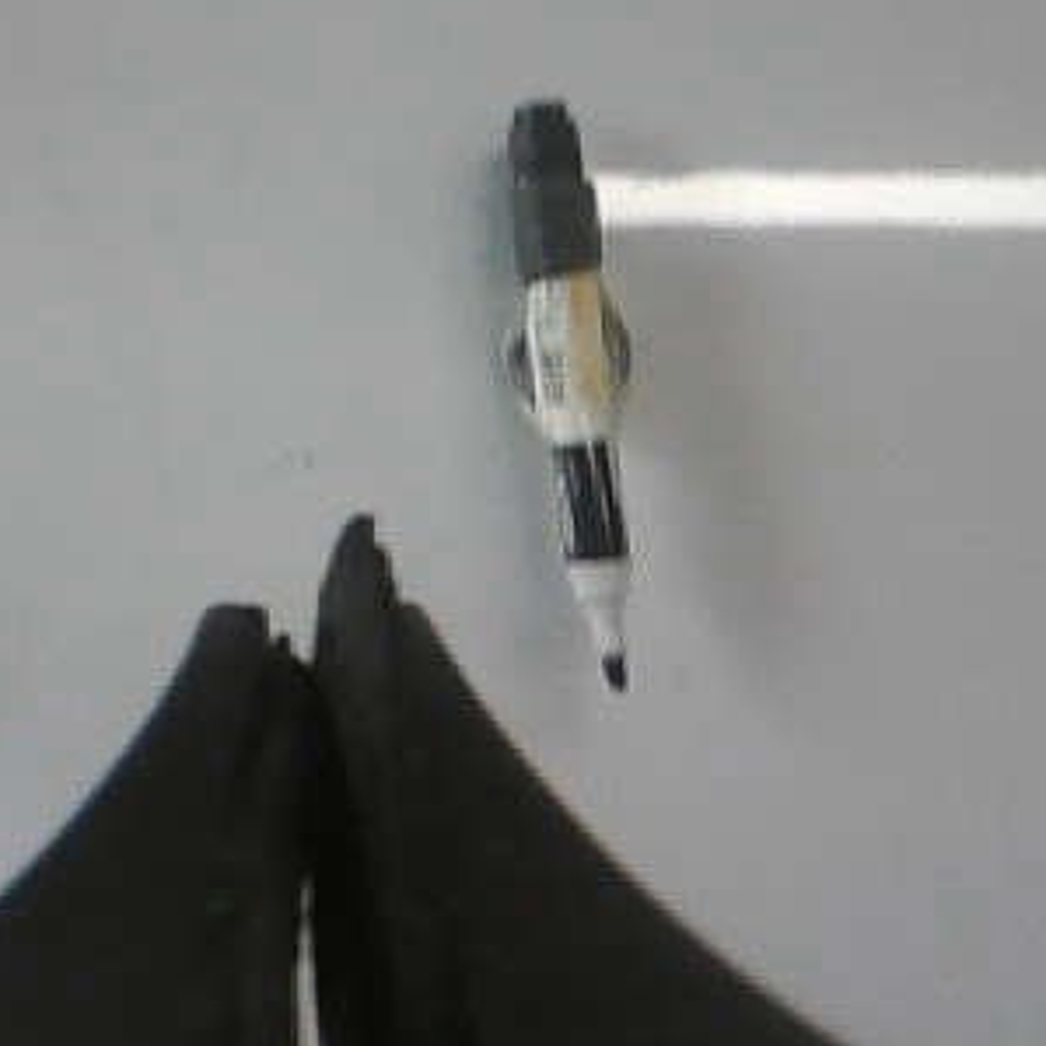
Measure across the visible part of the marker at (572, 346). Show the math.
Actual size ~ 13.5 cm
Edges: (545, 101), (610, 685)
Size in the image = sqrt((610 - 545)**2 + (685 - 101)**2) = 588 px
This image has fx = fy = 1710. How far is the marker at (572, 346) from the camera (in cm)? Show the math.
Distance from the camera = focal length * actual size / size in the image = 1710 * 13.5 / 588 = 39.3 cm
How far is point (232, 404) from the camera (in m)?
0.41
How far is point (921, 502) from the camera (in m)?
0.41
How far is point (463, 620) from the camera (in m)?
0.41
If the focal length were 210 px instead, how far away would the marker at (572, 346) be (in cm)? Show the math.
Distance from the camera = focal length * actual size / size in the image = 210 * 13.5 / 588 = 4.8 cm
